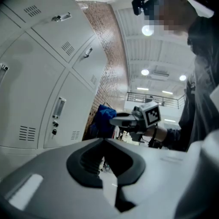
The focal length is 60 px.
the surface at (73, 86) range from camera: 0.321 meters
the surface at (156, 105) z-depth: 0.193 meters
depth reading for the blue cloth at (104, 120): 0.224 meters
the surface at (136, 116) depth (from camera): 0.239 meters
